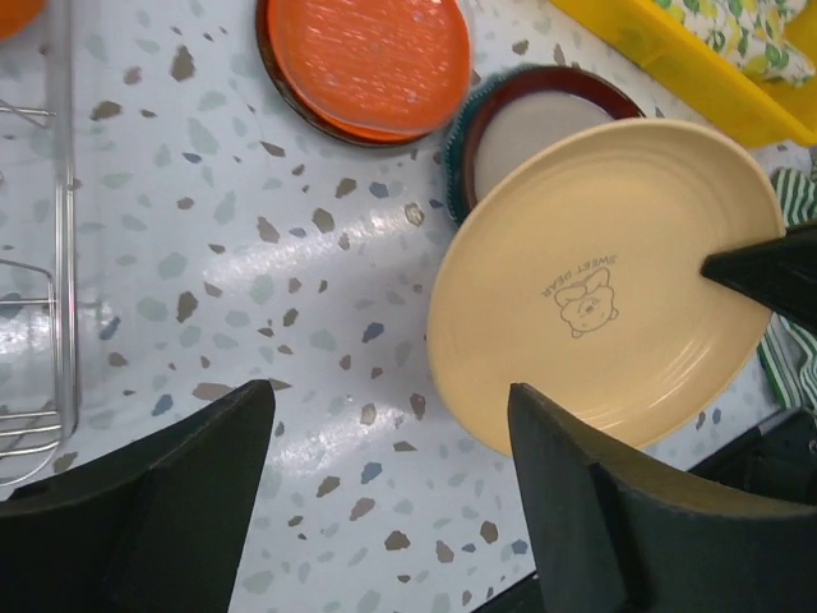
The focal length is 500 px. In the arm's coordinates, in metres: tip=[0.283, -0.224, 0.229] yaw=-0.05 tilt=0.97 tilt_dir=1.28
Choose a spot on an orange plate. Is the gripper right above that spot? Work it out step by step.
Orange plate: pixel (352, 63)
Going straight down, the gripper lands at: (299, 370)
Gap right in the picture ≈ 0.029 m
Gap up in the picture ≈ 0.220 m
Picture right, in the arm's axes = (cos(yaw), sin(yaw)) = (cos(-0.05), sin(-0.05)) = (0.999, -0.050)
Picture up, in the arm's axes = (-sin(yaw), cos(yaw)) = (0.050, 0.999)
Move = gap right × picture right + gap up × picture up = 0.029 × (0.999, -0.050) + 0.220 × (0.050, 0.999) = (0.040, 0.218) m
Goal = tip + move = (0.283, -0.224) + (0.040, 0.218) = (0.323, -0.006) m
Distance to move = √(0.040² + 0.218²) = 0.222 m
Lined up (within 0.02 m)? 0.222 ≥ 0.02, so no
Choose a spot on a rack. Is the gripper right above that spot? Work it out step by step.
Rack: pixel (32, 433)
Going straight down, the gripper lands at: (299, 370)
Gap right in the picture ≈ -0.156 m
Gap up in the picture ≈ -0.036 m
Picture right, in the arm's axes = (cos(yaw), sin(yaw)) = (cos(-0.05), sin(-0.05)) = (0.999, -0.050)
Picture up, in the arm's axes = (-sin(yaw), cos(yaw)) = (0.050, 0.999)
Move = gap right × picture right + gap up × picture up = -0.156 × (0.999, -0.050) + (-0.036) × (0.050, 0.999) = (-0.158, -0.028) m
Goal = tip + move = (0.283, -0.224) + (-0.158, -0.028) = (0.125, -0.252) m
Distance to move = √((-0.158)² + (-0.028)²) = 0.160 m
Lined up (within 0.02 m)? 0.160 ≥ 0.02, so no
